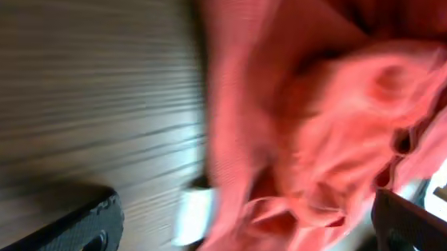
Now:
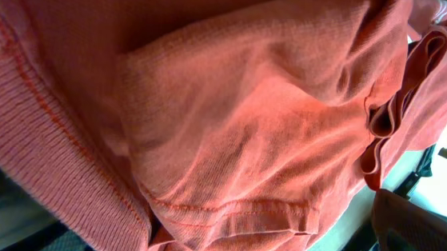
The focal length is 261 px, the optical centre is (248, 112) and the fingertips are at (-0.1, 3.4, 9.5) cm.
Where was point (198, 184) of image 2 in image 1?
[311, 153]
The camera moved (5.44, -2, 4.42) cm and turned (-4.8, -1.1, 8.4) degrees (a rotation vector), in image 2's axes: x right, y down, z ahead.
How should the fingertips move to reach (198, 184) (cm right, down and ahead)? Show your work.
Same point in image 1: (311, 153)
Lens distortion: small
Without the rotation = (311, 153) rotated by (4.8, 1.1, -8.4) degrees = (319, 121)
Disparity in x = 319 - 198 = 121 px
Pixels from centre = 319 - 248 = 71 px
Depth = (focal length · move right - pixels from centre · move ahead) / disparity = (261 · 5.44 - 71 · 4.42) / 121 = (1419.84 - 313.82) / 121 = 1106.02 / 121 = 9.1 cm
Right of the camera = (x - centre x) · depth / focal length = (198 - 248) · 9.1 / 261 = -1.7 cm
Down from the camera = (y - centre y) · depth / focal length = (184 - 112) · 9.1 / 261 = 2.5 cm
From the fingertips = (right, down, depth) - fingertips = (-1.7, 2.5, 9.1) - (-0.1, 3.4, 9.5) = (-1.6, -0.9, -0.4) cm
If I closed now, would that point be between the fingertips? yes
